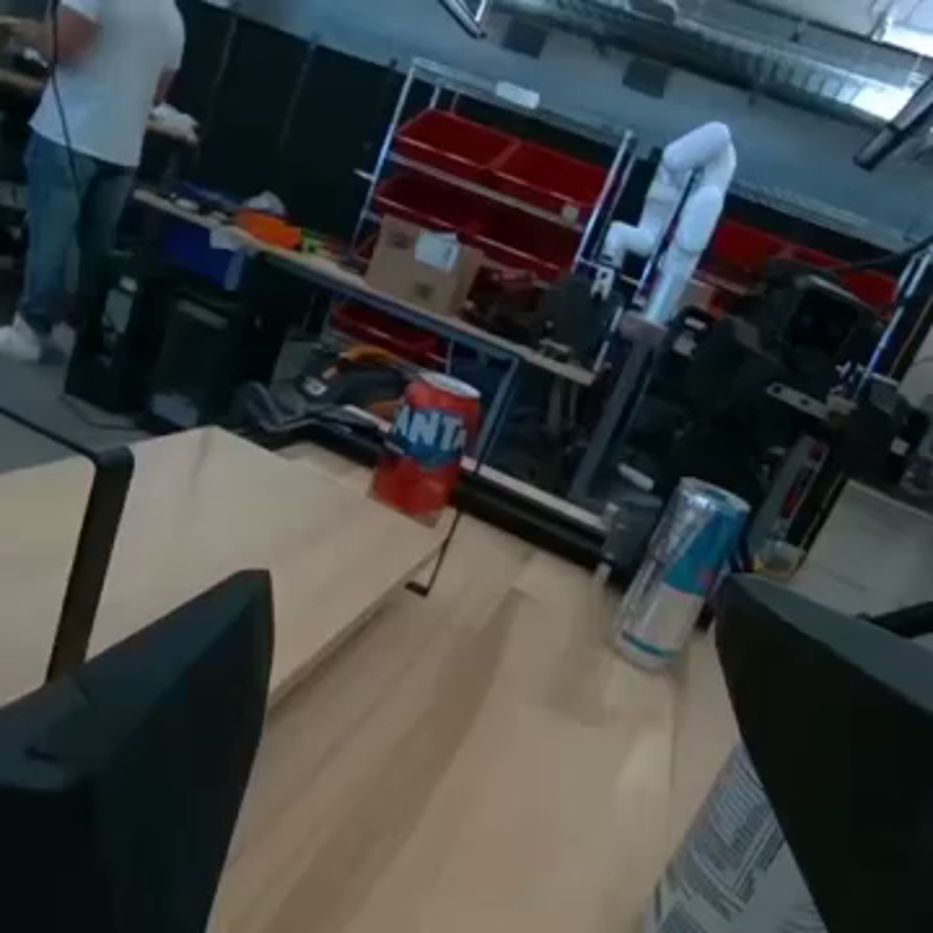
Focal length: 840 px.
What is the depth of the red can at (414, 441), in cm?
68.3
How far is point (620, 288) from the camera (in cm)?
294.7
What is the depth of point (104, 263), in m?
3.047
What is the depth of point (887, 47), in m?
4.150
